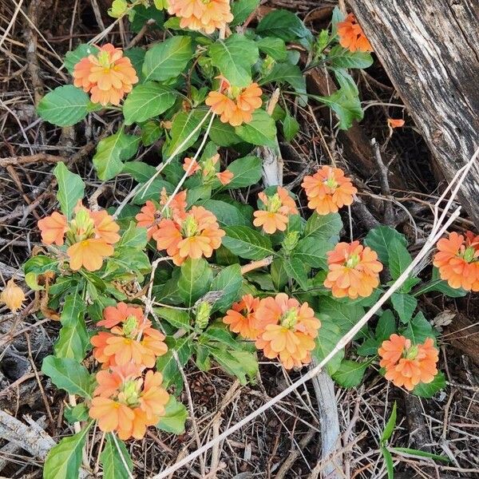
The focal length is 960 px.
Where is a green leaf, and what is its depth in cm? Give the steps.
Pixel: (73, 330)
Edge pixels: (71, 358), (74, 294)
Size in the image = √((74 − 71)² + (358 − 294)²) = 64 px
Physical size ≈ 5.0 cm
Depth = focal length × physical size / size in the image = 960 × 5.0 / 64 = 75.0 cm
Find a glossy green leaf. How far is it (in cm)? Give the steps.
Pixel: (235, 58)
Edge pixels: (226, 39), (247, 85)
Size in the image = √((247 − 226)² + (85 − 39)²) = 51 px
Physical size ≈ 4.3 cm
Depth = focal length × physical size / size in the image = 960 × 4.3 / 51 = 80.9 cm
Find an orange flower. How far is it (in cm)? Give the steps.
Pixel: (128, 401)
Edge pixels: (89, 413), (164, 389)
Size in the image = √((164 − 89)² + (413 − 389)²) = 79 px
Physical size ≈ 5.4 cm
Depth = focal length × physical size / size in the image = 960 × 5.4 / 79 = 65.6 cm
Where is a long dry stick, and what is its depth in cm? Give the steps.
Pixel: (356, 329)
Edge pixels: (162, 477), (478, 149)
Size in the image = √((478 − 162)² + (477 − 149)²) = 455 px
Physical size ≈ 34.7 cm
Depth = focal length × physical size / size in the image = 960 × 34.7 / 455 = 73.2 cm
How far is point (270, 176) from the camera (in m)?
0.940
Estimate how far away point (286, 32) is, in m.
0.948
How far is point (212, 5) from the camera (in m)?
0.748
